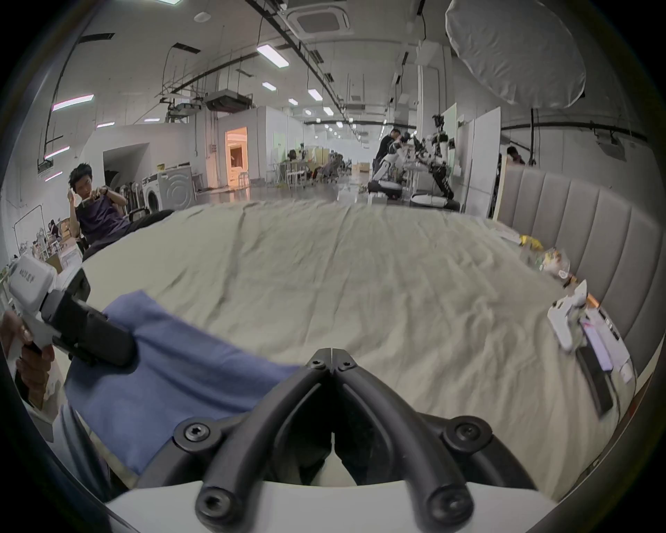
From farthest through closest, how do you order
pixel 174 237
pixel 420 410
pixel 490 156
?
pixel 490 156, pixel 174 237, pixel 420 410

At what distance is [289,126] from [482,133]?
21.645ft

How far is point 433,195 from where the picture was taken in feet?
7.87

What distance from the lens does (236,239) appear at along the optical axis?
1.675 feet

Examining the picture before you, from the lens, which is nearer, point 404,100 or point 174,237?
point 174,237

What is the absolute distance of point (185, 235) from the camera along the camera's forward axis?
1.849 feet

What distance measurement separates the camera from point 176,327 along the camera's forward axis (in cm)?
21.9

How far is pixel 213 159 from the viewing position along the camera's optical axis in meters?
5.80

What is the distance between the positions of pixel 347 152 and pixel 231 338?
7.46 metres

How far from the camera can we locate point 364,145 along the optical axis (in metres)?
6.20

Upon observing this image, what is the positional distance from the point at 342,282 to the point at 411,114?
7.95m

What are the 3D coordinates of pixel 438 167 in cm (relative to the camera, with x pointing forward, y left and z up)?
(211.6, -136.1, 129.1)

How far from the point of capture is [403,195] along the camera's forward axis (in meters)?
4.02

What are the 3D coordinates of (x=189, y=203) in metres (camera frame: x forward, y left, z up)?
(2.172, 1.991, 0.879)

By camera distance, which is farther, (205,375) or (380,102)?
(380,102)

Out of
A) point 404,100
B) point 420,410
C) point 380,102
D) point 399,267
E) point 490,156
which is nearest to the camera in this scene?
point 420,410

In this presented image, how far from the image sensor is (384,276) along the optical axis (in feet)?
1.20

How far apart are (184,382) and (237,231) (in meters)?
0.50

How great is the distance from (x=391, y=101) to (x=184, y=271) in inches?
318.58

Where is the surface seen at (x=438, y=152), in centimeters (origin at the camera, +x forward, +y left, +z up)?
(206.4, -137.2, 149.3)

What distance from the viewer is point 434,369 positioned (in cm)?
19.3

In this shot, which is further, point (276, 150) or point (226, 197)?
point (276, 150)

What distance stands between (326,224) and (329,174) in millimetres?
6121
